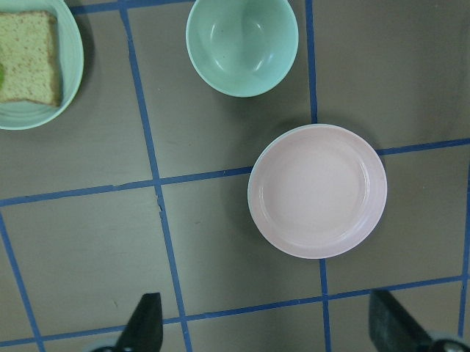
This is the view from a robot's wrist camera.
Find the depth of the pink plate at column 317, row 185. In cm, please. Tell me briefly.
Its depth is about 51.4 centimeters.
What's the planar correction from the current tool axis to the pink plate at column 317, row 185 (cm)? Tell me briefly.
You'd go 10.6 centimeters right and 0.5 centimeters up.
